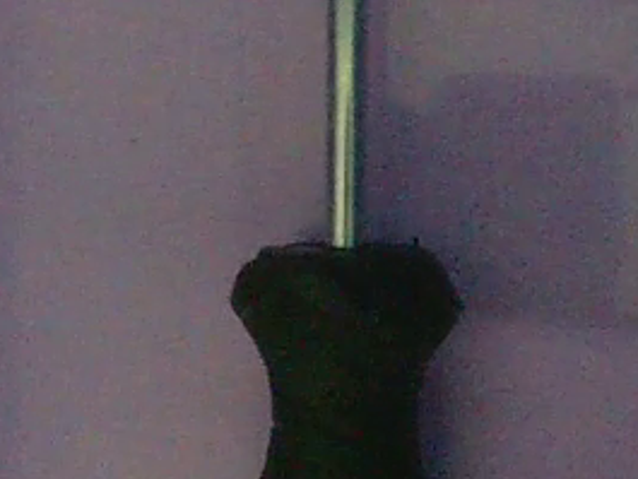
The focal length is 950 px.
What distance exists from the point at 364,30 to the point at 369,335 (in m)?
0.040

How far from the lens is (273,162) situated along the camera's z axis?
0.122m

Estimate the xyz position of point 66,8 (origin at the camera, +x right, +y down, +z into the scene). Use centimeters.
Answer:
(-3.3, -3.0, 12.5)

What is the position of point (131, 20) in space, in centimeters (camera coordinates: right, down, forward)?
(-2.4, -2.9, 12.4)

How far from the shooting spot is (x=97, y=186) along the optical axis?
5.00 inches

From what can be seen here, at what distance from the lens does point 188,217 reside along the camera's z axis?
12.5 centimetres

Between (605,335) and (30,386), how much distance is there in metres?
0.078

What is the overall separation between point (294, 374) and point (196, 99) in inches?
1.60

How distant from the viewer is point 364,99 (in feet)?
0.392

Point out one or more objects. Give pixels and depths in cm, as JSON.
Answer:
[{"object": "black-handled screwdriver", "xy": [345, 383], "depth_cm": 10.2}, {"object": "purple floor", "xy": [54, 140], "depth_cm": 12.8}]

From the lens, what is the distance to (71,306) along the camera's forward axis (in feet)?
0.425

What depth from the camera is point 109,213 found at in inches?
5.01

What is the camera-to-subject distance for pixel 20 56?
12.7cm

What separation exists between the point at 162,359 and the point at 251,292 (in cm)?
2.7

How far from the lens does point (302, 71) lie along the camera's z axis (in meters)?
0.121
